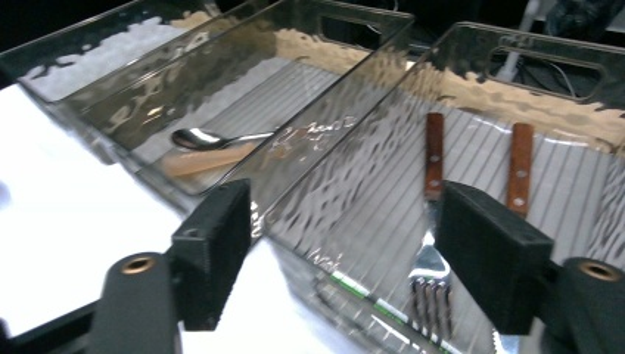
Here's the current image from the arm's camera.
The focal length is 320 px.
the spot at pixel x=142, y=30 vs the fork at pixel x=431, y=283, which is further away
spot at pixel x=142, y=30
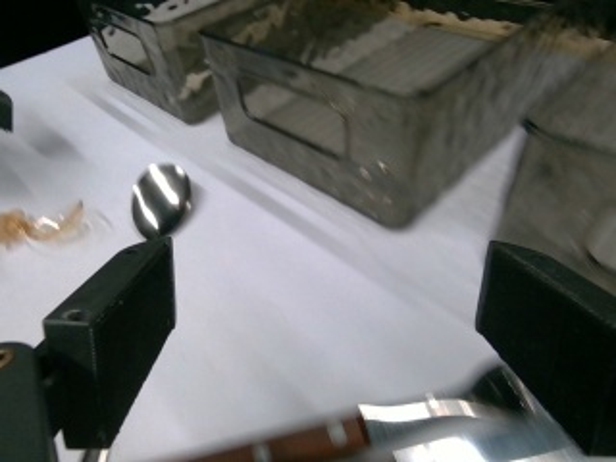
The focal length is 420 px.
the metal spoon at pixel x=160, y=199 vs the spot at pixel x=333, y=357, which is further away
metal spoon at pixel x=160, y=199
